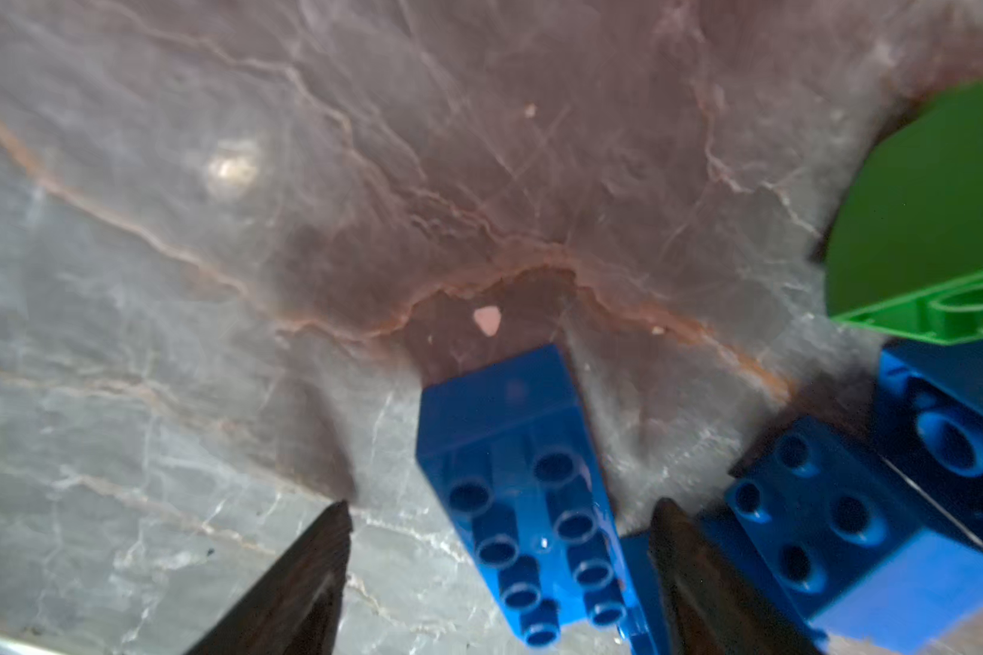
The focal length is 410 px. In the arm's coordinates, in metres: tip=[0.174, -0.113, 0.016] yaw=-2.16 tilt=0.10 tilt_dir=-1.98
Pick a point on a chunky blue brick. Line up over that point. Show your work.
Chunky blue brick: at (851, 528)
Going straight down, the gripper lands at: (497, 527)
Offset right in the image: about 0.073 m
Offset up in the image: about 0.009 m
Image right, in the arm's axes = (cos(yaw), sin(yaw)) = (cos(-2.16), sin(-2.16)) = (-0.556, -0.831)
Image up, in the arm's axes = (-sin(yaw), cos(yaw)) = (0.831, -0.556)
Move = offset right * image right + offset up * image up = 0.073 * (-0.556, -0.831) + 0.009 * (0.831, -0.556) = (-0.033, -0.066) m
Target = tip + move = (0.174, -0.113) + (-0.033, -0.066) = (0.141, -0.179) m
Distance to move = sqrt((-0.033)^2 + (-0.066)^2) = 0.074 m
Lined up before moving (within 0.02 m)? 0.074 >= 0.02, so no
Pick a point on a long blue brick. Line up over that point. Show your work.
Long blue brick: at (514, 483)
Going straight down, the gripper lands at: (497, 527)
Offset right in the image: about 0.002 m
Offset up in the image: about 0.026 m
Image right, in the arm's axes = (cos(yaw), sin(yaw)) = (cos(-2.16), sin(-2.16)) = (-0.556, -0.831)
Image up, in the arm's axes = (-sin(yaw), cos(yaw)) = (0.831, -0.556)
Move = offset right * image right + offset up * image up = 0.002 * (-0.556, -0.831) + 0.026 * (0.831, -0.556) = (0.020, -0.016) m
Target = tip + move = (0.174, -0.113) + (0.020, -0.016) = (0.194, -0.129) m
Distance to move = sqrt(0.020^2 + (-0.016)^2) = 0.026 m
Lined up before moving (within 0.02 m)? 0.026 >= 0.02, so no
